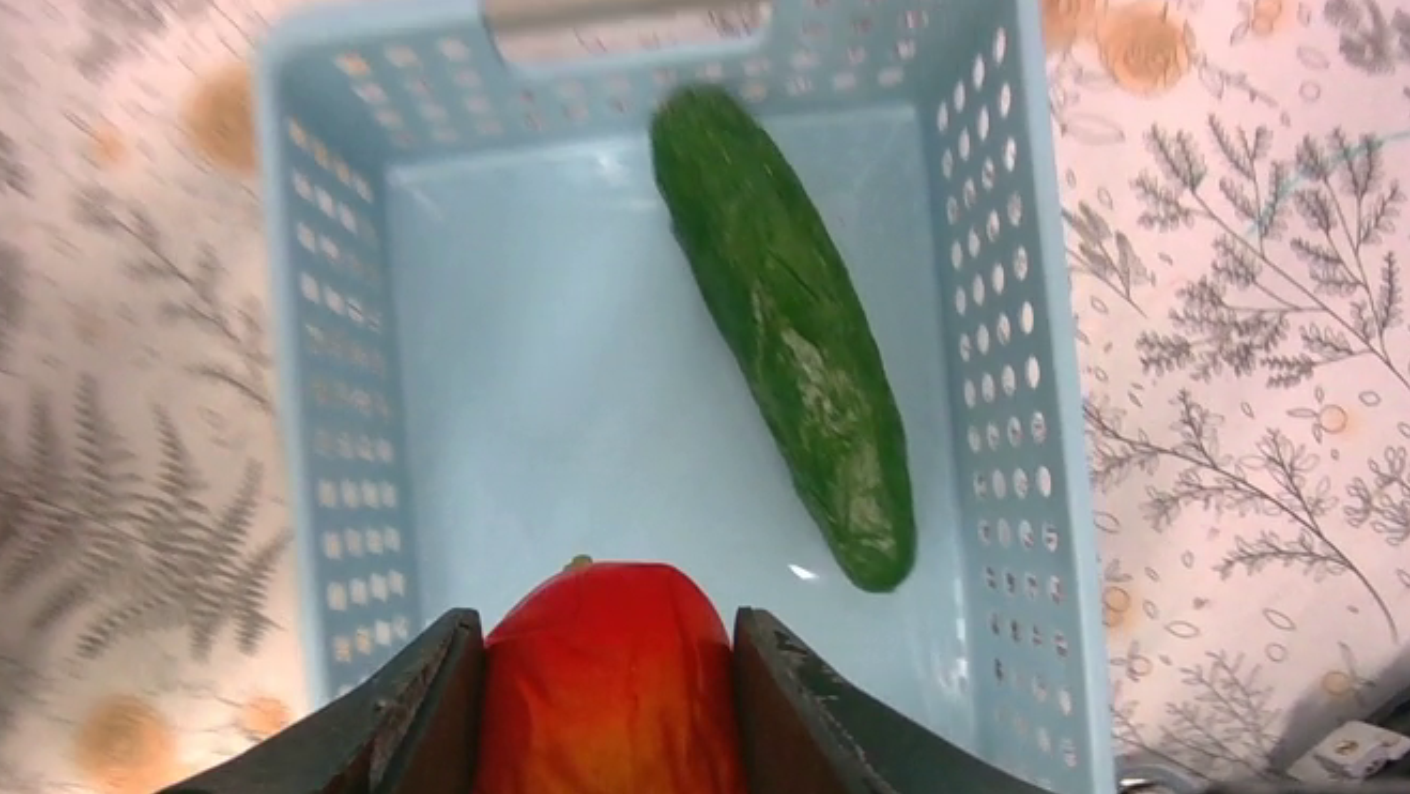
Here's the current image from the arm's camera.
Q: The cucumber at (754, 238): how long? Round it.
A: Around 0.17 m.
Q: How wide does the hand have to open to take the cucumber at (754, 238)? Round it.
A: Around 0.04 m.
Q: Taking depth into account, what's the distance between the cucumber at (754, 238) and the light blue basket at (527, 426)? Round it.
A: Around 0.10 m.
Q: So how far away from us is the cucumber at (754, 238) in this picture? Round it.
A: Around 0.28 m.
